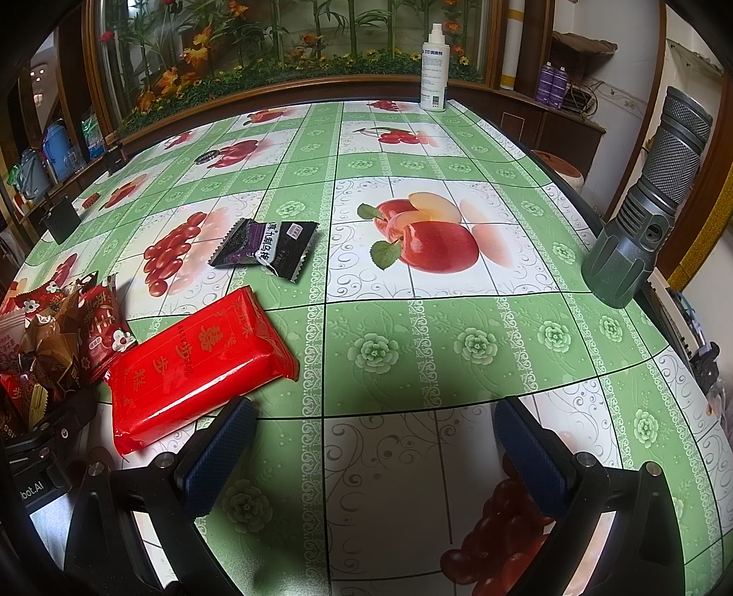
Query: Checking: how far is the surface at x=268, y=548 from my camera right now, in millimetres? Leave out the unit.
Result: 70
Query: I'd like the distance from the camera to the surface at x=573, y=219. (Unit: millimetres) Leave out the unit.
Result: 200
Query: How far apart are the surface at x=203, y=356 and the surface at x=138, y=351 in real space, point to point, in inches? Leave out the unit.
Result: 1.8
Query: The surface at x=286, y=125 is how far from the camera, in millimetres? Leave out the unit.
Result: 360
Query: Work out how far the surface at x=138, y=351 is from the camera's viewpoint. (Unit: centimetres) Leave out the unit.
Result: 10.7
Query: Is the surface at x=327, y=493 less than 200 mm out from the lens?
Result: yes
